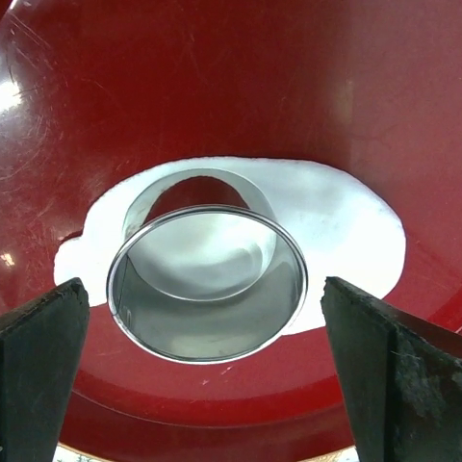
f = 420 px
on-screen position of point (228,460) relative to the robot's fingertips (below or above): below
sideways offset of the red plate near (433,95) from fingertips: 9.2 cm to the right
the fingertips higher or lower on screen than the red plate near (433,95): lower
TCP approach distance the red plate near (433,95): 6.9 cm
